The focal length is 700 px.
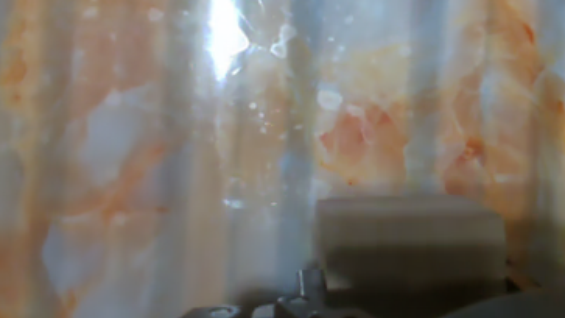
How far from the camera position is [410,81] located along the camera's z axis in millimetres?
257

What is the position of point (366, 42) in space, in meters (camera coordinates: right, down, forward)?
(0.031, -0.043, 0.256)

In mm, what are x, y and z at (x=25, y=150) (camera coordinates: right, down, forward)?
(-94, -3, 260)

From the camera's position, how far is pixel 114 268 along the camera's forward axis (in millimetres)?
263

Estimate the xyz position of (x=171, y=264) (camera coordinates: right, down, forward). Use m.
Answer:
(-0.041, 0.039, 0.262)

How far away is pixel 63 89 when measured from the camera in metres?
0.258

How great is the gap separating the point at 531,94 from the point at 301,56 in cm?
8.6

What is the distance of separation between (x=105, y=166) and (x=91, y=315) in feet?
0.181

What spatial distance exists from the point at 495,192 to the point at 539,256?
2.8cm

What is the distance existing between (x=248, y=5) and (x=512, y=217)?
0.124m

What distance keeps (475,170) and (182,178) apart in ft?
0.353

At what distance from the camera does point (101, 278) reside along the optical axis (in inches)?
10.35

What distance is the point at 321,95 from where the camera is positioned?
25.7 cm

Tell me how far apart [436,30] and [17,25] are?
0.153m

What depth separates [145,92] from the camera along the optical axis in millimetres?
258

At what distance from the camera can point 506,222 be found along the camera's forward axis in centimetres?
26.0

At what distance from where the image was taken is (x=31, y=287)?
0.863 feet

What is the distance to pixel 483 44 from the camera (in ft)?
0.839
